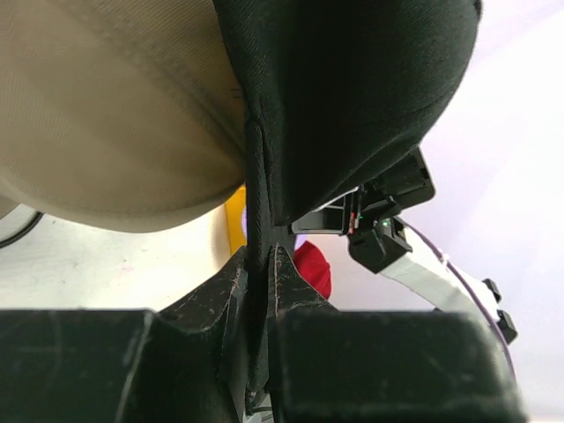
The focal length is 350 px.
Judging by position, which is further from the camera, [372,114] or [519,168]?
[519,168]

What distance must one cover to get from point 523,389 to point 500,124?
24.79 inches

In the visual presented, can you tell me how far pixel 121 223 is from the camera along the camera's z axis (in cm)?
15.7

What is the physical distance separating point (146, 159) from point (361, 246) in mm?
323

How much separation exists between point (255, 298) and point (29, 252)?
0.27 m

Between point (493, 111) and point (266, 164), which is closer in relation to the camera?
point (266, 164)

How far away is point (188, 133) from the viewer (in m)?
0.15

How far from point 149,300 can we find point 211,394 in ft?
1.28

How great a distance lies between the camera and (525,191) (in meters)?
0.81

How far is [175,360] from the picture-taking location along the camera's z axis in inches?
1.79

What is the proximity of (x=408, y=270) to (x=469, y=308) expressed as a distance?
0.12 m

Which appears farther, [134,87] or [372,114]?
[134,87]

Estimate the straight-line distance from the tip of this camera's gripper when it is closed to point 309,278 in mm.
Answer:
585

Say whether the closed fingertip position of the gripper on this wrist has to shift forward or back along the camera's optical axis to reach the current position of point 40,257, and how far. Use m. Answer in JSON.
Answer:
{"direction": "forward", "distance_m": 0.149}

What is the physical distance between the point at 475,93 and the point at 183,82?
0.92 m

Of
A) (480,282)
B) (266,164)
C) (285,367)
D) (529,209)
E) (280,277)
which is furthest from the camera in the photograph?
(529,209)

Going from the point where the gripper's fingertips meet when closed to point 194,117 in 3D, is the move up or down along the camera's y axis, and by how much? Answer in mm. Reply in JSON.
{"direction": "up", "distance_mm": 58}

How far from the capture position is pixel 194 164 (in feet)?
0.52

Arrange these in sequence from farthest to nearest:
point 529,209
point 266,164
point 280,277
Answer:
point 529,209
point 266,164
point 280,277

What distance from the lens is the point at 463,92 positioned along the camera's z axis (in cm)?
85.2

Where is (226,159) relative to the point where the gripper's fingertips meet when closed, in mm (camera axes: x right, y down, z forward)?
(-18, -43, 16)

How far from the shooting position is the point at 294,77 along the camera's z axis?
0.373 ft

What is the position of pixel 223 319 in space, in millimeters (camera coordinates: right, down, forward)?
(-11, 22, 73)

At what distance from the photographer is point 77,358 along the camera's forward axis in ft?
0.10

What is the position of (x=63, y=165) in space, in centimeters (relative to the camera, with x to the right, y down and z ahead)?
(-8.2, -1.9, 13.3)

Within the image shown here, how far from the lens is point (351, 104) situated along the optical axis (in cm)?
11.0

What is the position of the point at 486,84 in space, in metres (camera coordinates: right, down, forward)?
(0.516, -0.319, 0.835)
